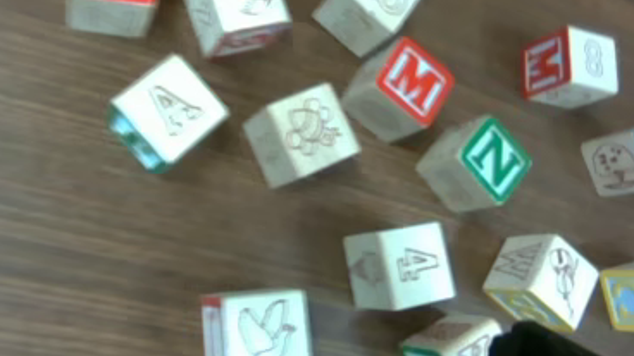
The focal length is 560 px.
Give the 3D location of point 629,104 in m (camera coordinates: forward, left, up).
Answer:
(0.358, -0.184, 0.045)

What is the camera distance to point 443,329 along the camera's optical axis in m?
0.247

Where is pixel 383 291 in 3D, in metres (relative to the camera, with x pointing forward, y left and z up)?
(0.228, -0.025, -0.045)

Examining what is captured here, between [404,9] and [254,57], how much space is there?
6.8 centimetres

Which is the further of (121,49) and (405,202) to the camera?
(405,202)

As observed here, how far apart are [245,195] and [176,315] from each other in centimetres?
5.7

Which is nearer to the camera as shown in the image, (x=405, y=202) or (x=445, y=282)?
(x=445, y=282)

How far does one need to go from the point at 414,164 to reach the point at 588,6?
0.570ft

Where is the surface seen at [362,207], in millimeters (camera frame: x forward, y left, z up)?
(259, -20, -13)

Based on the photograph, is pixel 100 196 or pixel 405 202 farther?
pixel 405 202

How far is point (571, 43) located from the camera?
0.292 m

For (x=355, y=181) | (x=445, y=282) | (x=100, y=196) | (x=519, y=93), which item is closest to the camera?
(x=100, y=196)

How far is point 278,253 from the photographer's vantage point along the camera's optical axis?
238 millimetres

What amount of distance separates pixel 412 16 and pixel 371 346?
164 millimetres

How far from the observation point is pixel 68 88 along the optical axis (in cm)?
21.2

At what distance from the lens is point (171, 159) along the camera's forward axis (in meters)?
0.194

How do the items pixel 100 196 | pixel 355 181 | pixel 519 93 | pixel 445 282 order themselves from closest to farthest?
1. pixel 100 196
2. pixel 445 282
3. pixel 355 181
4. pixel 519 93

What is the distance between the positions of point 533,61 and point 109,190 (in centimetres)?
22.7

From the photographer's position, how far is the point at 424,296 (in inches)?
9.00

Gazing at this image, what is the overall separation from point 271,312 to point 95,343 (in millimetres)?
67

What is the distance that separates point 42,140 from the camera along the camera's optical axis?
0.670 ft

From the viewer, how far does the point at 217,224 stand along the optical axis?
228mm

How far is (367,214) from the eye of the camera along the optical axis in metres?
0.259
